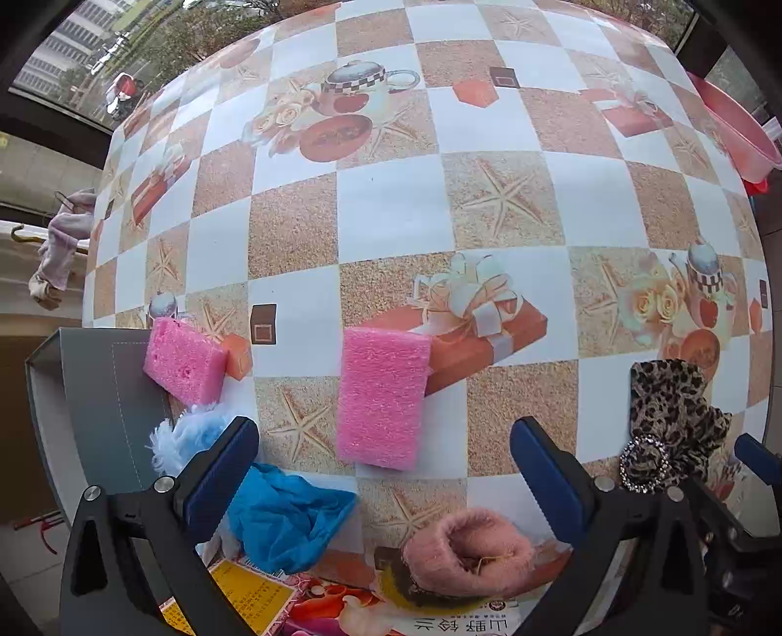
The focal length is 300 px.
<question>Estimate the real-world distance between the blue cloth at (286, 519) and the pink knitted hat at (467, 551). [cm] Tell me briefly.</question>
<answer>Roughly 9.7 cm in a straight line.</answer>
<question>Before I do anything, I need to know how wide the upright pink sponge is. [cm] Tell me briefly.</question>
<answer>Looks like 4.1 cm.</answer>
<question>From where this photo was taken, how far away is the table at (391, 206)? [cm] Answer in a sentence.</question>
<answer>Its depth is about 16.2 cm.</answer>
